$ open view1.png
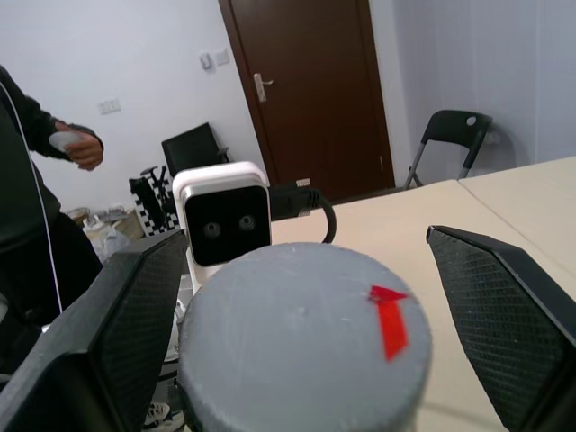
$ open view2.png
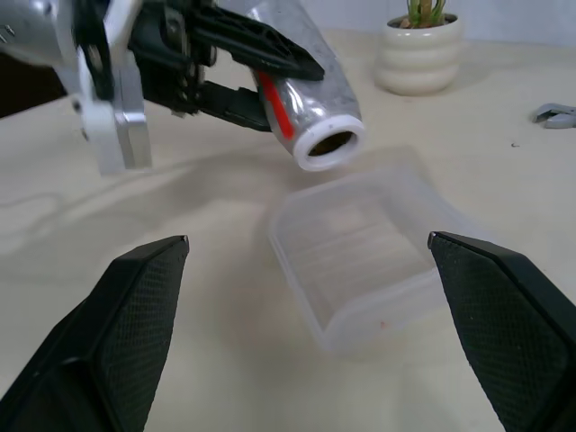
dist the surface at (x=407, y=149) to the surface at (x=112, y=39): 253 mm
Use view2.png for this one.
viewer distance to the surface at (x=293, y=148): 199 mm
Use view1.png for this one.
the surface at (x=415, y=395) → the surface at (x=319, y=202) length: 142 mm
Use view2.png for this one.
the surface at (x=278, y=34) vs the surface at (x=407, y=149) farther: the surface at (x=407, y=149)
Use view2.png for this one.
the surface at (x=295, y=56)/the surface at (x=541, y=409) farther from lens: the surface at (x=295, y=56)
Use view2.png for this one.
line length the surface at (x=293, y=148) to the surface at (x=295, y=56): 49 mm
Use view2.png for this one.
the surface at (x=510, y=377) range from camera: 68 mm
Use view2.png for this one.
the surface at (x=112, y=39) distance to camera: 166 mm
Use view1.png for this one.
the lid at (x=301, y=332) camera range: 66 mm
